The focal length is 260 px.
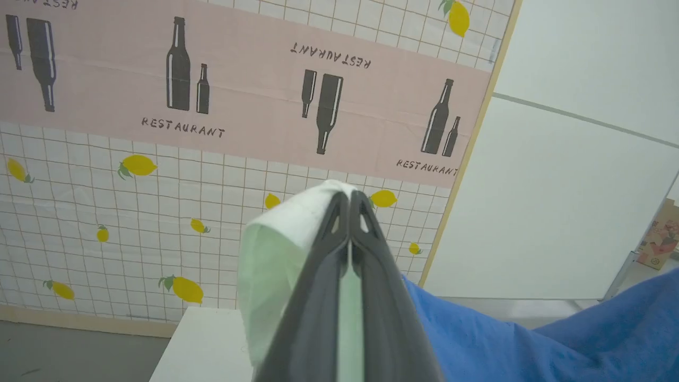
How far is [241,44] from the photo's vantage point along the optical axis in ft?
1.75

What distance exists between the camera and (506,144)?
2.953 feet

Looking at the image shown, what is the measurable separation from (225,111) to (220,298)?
0.54 m

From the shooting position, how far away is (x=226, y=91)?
22.06 inches

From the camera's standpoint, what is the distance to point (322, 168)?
2.134 feet

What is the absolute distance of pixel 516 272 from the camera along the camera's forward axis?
1.12 metres

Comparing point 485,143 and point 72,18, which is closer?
point 72,18

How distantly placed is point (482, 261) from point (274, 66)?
107.1cm

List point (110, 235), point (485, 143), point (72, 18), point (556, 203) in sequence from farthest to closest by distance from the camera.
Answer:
point (556, 203) → point (485, 143) → point (110, 235) → point (72, 18)

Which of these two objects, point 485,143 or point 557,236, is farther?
point 557,236

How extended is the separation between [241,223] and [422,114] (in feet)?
1.76

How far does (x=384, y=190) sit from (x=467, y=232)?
522mm

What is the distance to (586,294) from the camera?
49.08 inches

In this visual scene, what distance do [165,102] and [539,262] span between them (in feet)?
4.88

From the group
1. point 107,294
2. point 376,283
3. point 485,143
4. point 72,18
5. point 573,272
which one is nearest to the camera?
point 376,283

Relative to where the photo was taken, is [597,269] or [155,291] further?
[597,269]

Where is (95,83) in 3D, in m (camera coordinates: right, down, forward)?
(-0.507, -0.204, 0.518)

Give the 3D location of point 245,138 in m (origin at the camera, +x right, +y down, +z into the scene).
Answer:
(-0.216, -0.099, 0.601)

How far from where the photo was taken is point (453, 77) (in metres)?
0.62

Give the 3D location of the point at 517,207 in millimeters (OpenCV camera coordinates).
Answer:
(702, 105, 999)

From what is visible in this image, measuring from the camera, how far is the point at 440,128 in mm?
656

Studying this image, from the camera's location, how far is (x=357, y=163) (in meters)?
0.66

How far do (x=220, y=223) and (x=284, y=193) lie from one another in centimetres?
18.4
